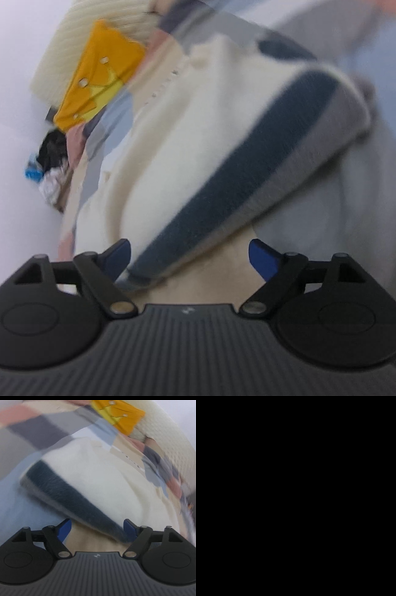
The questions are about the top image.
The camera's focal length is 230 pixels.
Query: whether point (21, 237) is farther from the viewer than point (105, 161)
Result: Yes.
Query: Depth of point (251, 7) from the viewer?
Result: 38.2 centimeters.
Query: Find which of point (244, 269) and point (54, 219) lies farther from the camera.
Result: Point (54, 219).
